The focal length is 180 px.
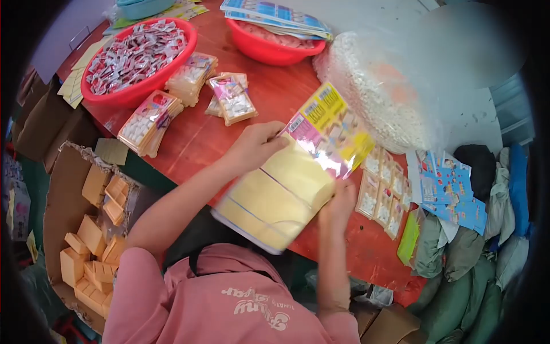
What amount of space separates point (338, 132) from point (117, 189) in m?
0.595

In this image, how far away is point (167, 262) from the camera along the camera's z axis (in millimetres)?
352

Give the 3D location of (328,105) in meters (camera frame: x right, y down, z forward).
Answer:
(0.106, -0.138, 0.288)

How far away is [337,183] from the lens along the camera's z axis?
346 millimetres

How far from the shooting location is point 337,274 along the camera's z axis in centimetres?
30.5

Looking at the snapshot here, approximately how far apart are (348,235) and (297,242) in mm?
160

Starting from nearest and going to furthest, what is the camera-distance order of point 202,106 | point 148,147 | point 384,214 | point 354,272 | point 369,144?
point 148,147, point 369,144, point 202,106, point 354,272, point 384,214

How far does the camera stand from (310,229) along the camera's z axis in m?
0.387

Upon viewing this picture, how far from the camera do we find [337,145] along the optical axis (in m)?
0.322

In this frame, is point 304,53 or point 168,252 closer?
point 168,252

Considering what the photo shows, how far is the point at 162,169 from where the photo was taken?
1.048 feet

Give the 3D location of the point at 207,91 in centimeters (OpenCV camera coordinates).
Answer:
(-15.6, -22.1, 37.7)

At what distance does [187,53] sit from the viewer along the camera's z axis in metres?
0.261

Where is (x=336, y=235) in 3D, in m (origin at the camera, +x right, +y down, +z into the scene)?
(0.127, 0.104, 0.309)

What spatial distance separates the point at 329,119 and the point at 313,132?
0.042m

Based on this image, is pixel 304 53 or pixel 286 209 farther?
pixel 304 53

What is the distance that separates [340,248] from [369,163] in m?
0.323

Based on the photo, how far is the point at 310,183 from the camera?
336mm

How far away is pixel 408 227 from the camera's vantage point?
1.677 ft

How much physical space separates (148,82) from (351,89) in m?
0.513

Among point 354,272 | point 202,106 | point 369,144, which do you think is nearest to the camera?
point 369,144

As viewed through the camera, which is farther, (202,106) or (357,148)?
(202,106)

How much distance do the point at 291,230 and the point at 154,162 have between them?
0.330 metres
